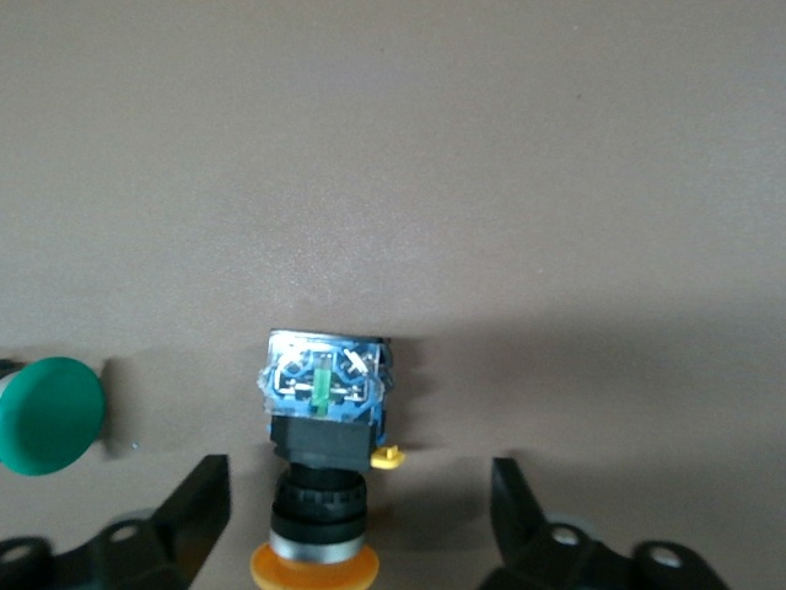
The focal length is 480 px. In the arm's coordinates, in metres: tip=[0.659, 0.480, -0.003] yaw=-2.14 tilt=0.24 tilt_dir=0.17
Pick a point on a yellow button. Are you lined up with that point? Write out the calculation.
Yellow button: pixel (321, 473)
Spot straight below the gripper: (364, 470)
Gap right in the image ~ -0.007 m
Gap up in the image ~ 0.007 m
Image right, in the arm's axes = (cos(yaw), sin(yaw)) = (cos(-2.14), sin(-2.14)) = (-0.539, -0.842)
Image up, in the arm's axes = (-sin(yaw), cos(yaw)) = (0.842, -0.539)
Move = gap right * image right + gap up * image up = -0.007 * (-0.539, -0.842) + 0.007 * (0.842, -0.539) = (0.010, 0.002) m
Target = tip + move = (0.659, 0.480) + (0.010, 0.002) = (0.669, 0.482) m
Length of the move = sqrt(0.010**2 + 0.002**2) = 0.010 m
Lined up (within 0.02 m)? 0.010 < 0.02, so yes
